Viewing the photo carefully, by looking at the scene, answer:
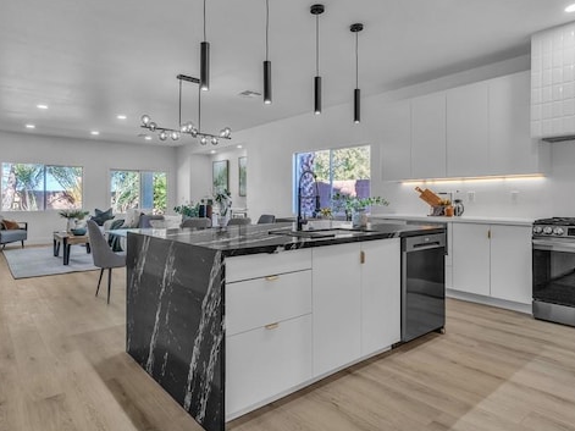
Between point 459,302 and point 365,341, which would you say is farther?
point 459,302

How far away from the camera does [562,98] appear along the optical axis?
354 cm

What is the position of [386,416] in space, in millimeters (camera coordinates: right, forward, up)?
(498, 2021, -1025)

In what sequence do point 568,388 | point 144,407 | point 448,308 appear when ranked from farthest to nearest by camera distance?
1. point 448,308
2. point 568,388
3. point 144,407

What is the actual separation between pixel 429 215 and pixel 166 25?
361cm

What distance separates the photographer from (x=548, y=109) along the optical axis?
11.9ft

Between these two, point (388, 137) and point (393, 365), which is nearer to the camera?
point (393, 365)

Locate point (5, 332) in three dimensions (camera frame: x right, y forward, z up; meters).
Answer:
(-2.35, 3.05, -0.97)

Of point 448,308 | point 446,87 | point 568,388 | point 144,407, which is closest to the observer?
point 144,407

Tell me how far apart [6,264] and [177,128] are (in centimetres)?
393

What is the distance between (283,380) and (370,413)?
473 mm

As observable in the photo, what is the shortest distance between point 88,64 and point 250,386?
4.02 meters

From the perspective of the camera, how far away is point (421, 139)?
15.6 ft

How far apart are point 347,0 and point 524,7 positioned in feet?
4.76

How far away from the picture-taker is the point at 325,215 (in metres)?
3.80

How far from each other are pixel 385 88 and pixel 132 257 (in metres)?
4.24

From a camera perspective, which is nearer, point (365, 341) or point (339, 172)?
point (365, 341)

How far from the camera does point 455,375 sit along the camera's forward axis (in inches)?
99.2

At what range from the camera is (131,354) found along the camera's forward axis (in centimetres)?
265

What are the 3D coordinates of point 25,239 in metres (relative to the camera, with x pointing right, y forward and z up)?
(-5.72, 7.96, -0.53)

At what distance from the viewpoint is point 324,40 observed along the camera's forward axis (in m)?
3.73

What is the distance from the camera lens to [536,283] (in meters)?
3.69

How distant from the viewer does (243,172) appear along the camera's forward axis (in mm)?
9516
